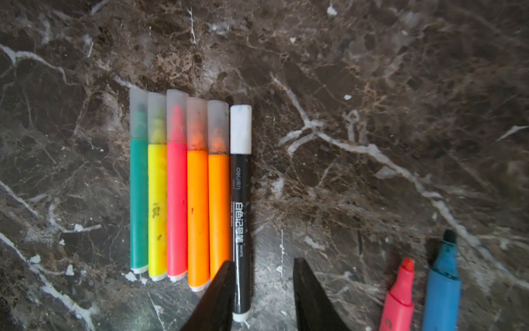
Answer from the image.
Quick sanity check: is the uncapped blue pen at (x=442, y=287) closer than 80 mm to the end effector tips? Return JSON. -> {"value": false}
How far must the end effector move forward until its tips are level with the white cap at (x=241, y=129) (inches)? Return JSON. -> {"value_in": 2.5}
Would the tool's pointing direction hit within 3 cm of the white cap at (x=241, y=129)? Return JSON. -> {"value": false}
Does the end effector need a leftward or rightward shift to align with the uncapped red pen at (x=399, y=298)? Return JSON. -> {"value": "right"}
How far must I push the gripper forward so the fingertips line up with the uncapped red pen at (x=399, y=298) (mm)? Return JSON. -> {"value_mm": 9}
